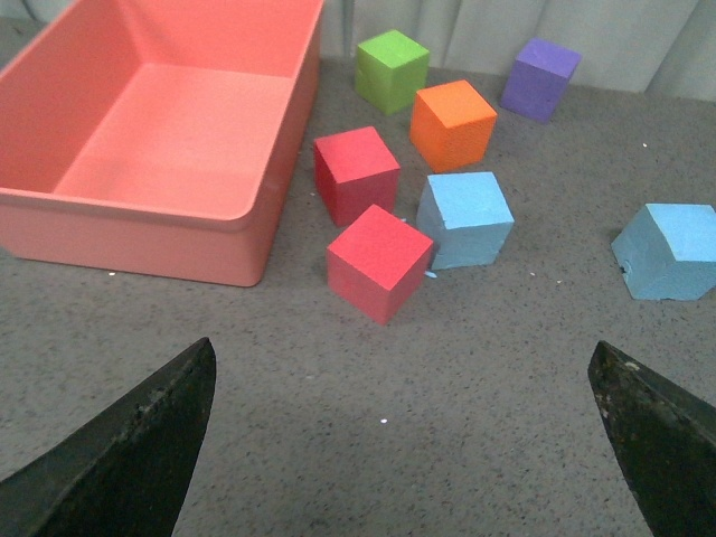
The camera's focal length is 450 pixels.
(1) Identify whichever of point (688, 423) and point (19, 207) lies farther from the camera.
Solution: Point (19, 207).
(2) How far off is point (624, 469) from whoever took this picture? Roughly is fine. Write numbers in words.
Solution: Ninety millimetres.
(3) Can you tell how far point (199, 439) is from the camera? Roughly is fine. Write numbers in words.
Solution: Ninety-three millimetres.
